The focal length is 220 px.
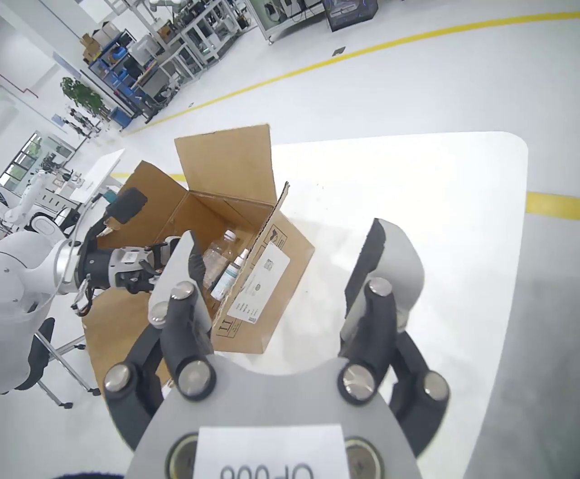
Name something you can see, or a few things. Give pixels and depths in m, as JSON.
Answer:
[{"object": "box", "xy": [281, 268], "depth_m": 0.387}]

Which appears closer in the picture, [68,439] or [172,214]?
[172,214]

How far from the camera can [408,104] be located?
1306mm

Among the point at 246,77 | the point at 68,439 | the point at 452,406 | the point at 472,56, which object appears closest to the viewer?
the point at 452,406

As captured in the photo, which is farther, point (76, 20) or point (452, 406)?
point (76, 20)

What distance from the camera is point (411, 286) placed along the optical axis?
8.0cm

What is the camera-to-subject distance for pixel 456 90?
1168 mm

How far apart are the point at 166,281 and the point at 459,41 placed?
2.208m

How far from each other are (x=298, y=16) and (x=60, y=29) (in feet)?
18.299

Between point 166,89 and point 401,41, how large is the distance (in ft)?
17.171

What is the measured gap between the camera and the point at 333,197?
502 millimetres

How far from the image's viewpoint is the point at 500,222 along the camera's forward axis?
0.307 meters

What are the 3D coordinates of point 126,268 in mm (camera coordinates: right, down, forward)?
(-219, 53, 306)

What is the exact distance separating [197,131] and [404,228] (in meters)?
3.203

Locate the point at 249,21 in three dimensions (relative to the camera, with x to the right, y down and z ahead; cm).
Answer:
(-66.4, -461.7, 449.1)

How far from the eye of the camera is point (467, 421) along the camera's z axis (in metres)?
0.233

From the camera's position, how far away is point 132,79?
16.092ft

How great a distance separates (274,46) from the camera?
2.984 meters
